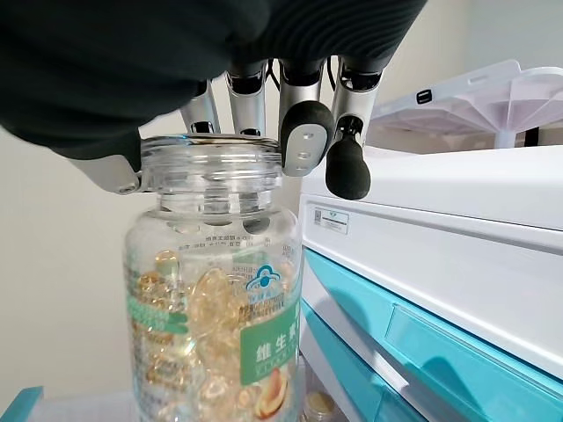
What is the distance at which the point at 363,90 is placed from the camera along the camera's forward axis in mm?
88

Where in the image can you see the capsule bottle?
(215, 298)

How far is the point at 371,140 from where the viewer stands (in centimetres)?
67.6
